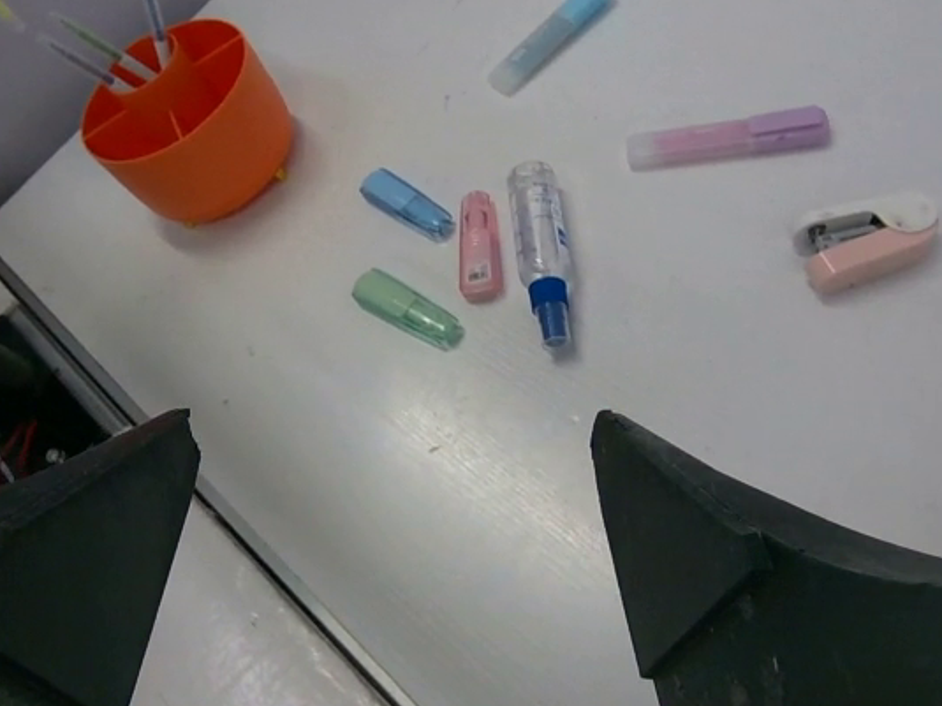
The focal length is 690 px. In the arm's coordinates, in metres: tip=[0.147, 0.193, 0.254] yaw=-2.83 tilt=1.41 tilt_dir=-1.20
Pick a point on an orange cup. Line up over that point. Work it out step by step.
Orange cup: pixel (198, 138)
Going straight down, the gripper lands at: (579, 606)
Gap right in the picture ≈ -0.216 m
Gap up in the picture ≈ 0.307 m
Picture right, in the arm's axes = (cos(yaw), sin(yaw)) = (cos(-2.83), sin(-2.83)) = (-0.952, -0.307)
Picture up, in the arm's axes = (-sin(yaw), cos(yaw)) = (0.307, -0.952)
Move = gap right * picture right + gap up * picture up = -0.216 * (-0.952, -0.307) + 0.307 * (0.307, -0.952) = (0.300, -0.226) m
Goal = tip + move = (0.147, 0.193) + (0.300, -0.226) = (0.447, -0.033) m
Distance to move = sqrt(0.300^2 + (-0.226)^2) = 0.376 m
Lined up before the move (within 0.02 m)? 0.376 >= 0.02, so no
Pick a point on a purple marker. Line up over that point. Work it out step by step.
Purple marker: pixel (803, 125)
Going straight down, the gripper lands at: (579, 606)
Gap right in the picture ≈ 0.167 m
Gap up in the picture ≈ 0.263 m
Picture right, in the arm's axes = (cos(yaw), sin(yaw)) = (cos(-2.83), sin(-2.83)) = (-0.952, -0.307)
Picture up, in the arm's axes = (-sin(yaw), cos(yaw)) = (0.307, -0.952)
Move = gap right * picture right + gap up * picture up = 0.167 * (-0.952, -0.307) + 0.263 * (0.307, -0.952) = (-0.078, -0.302) m
Goal = tip + move = (0.147, 0.193) + (-0.078, -0.302) = (0.069, -0.109) m
Distance to move = sqrt((-0.078)^2 + (-0.302)^2) = 0.312 m
Lined up before the move (within 0.02 m)? 0.312 >= 0.02, so no
